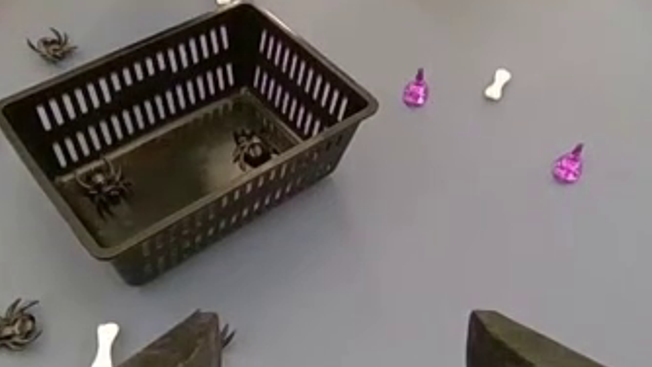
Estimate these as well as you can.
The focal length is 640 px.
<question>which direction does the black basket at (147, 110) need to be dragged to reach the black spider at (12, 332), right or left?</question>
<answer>left</answer>
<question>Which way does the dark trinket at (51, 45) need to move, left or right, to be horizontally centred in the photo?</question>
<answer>right</answer>
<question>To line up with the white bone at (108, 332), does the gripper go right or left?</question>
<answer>left</answer>
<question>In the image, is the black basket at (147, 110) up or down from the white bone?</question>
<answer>up</answer>
